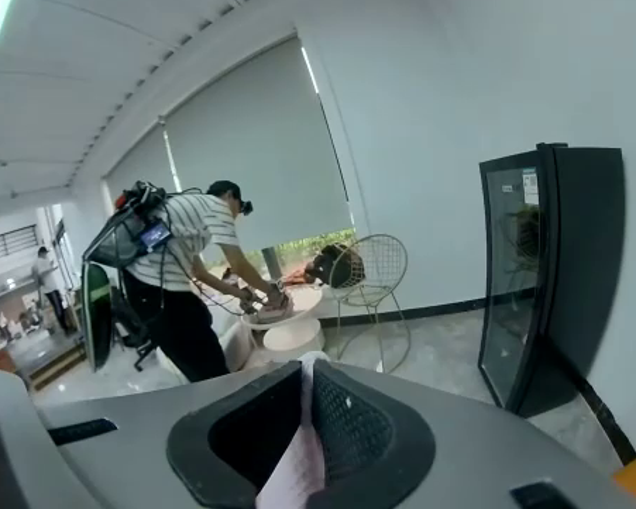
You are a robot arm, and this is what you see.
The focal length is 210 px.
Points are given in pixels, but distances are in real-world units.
<question>Let me check the distance from pixel (450,105) to pixel (430,372).</question>
<answer>1.6 metres</answer>
<question>If you measured straight from pixel (148,133) to pixel (413,160) with a ruler, what would you get?</question>
<answer>2.9 metres</answer>
<question>delta depth pixel (148,133) vs pixel (430,372)?</question>
<answer>1.0 metres</answer>
<question>More than 3.4 metres between the camera and pixel (326,167)? Reply YES or NO.</question>
<answer>NO</answer>
